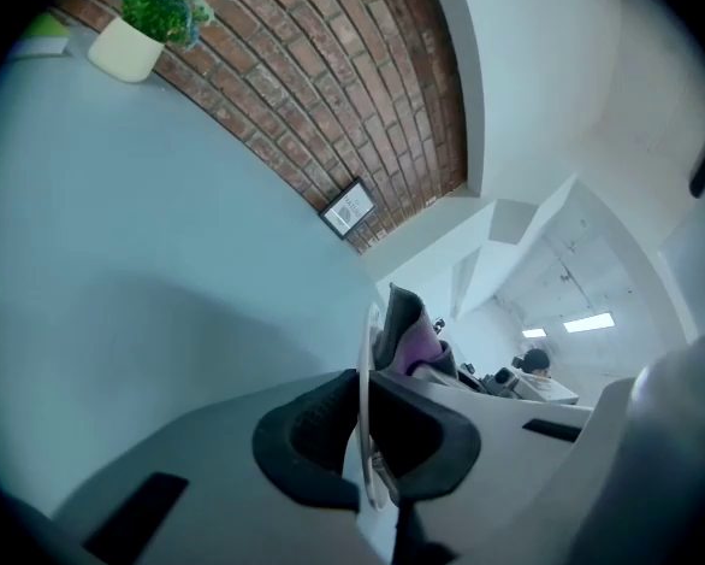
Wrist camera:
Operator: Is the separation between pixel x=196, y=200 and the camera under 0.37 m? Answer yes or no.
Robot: Yes.
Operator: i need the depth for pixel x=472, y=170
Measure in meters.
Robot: About 0.658 m from the camera.
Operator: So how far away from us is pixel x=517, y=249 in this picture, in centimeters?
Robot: Depth: 186.2 cm.
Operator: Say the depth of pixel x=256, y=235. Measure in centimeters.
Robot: It's 25.5 cm away.
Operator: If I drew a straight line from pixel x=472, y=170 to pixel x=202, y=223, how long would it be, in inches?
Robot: Approximately 38.2 in.
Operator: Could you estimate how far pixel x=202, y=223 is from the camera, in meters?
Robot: The camera is 0.168 m from pixel x=202, y=223.
